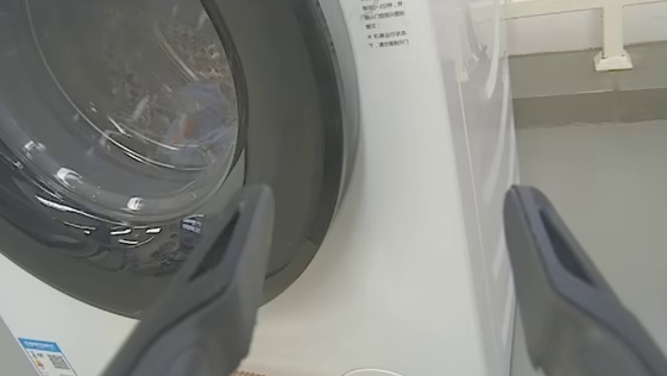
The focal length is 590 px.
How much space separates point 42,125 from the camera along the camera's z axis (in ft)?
1.818

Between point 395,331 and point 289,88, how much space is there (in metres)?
0.246

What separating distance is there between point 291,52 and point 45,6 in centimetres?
28.9

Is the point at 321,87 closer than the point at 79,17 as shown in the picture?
Yes

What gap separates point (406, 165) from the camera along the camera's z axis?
16.31 inches

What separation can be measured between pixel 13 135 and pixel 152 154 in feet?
0.405

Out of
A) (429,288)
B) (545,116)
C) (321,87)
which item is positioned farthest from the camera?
(545,116)

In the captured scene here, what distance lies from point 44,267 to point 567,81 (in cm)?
95.3

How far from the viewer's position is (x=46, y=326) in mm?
675

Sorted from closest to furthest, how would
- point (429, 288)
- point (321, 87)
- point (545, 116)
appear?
point (321, 87)
point (429, 288)
point (545, 116)

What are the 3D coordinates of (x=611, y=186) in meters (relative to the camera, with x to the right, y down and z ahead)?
(0.449, -0.001, 0.923)

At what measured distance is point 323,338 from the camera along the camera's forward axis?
544 millimetres

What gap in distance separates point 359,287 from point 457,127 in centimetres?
16.5

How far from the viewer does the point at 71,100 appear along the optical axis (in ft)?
1.831

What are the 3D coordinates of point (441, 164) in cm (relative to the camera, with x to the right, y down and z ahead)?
(7.5, -1.6, 40.5)

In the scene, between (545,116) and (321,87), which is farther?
(545,116)

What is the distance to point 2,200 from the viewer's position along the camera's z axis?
0.545 m

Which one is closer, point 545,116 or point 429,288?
point 429,288

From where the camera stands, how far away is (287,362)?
57.8 cm

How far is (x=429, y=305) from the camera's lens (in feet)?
1.578

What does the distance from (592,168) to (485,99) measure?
56.1 cm

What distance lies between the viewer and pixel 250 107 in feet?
1.294

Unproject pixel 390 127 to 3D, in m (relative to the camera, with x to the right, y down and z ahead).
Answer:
(0.040, -0.041, 0.402)
